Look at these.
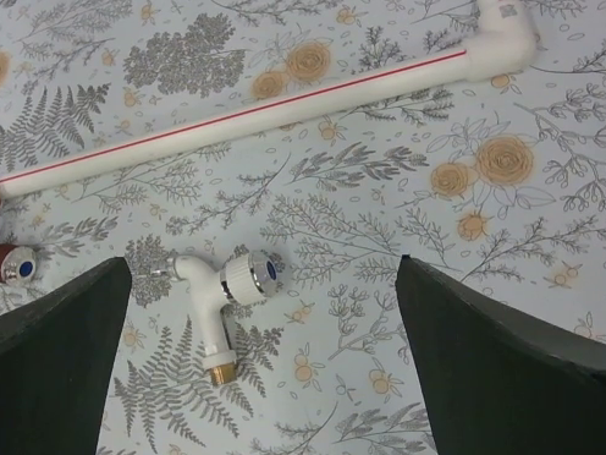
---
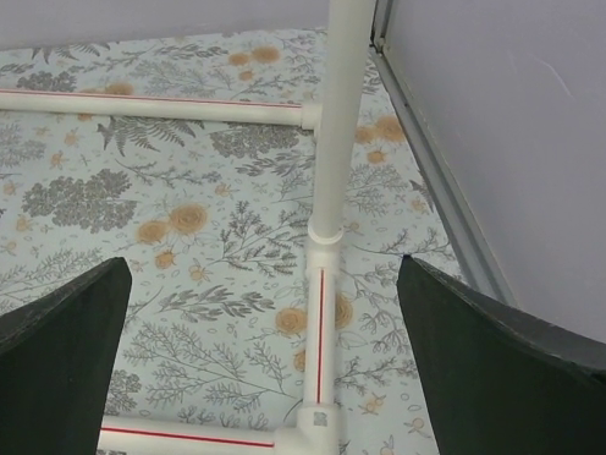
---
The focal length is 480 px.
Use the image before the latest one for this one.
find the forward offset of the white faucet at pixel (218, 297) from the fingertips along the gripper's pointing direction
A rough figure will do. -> 0.11 metres
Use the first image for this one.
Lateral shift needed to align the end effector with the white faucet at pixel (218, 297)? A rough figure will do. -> 0.04 metres left
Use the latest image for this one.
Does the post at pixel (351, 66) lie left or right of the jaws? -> Right
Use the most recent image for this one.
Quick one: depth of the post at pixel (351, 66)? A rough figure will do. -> 0.29 metres
